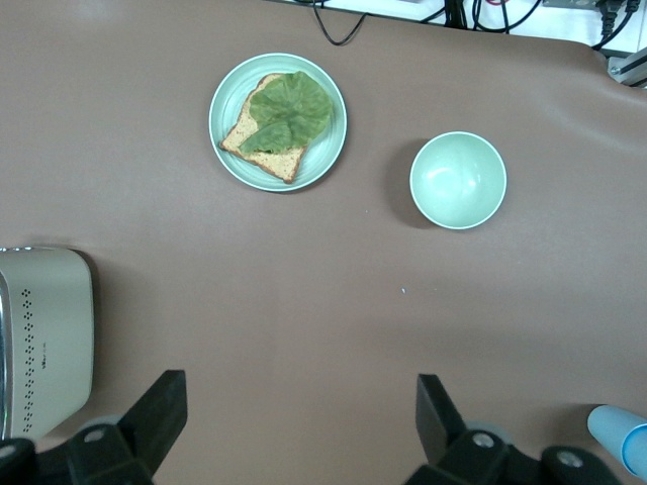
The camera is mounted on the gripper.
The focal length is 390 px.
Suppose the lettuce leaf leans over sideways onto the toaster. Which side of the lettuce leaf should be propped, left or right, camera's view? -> left
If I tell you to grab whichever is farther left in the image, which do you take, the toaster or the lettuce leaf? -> the toaster
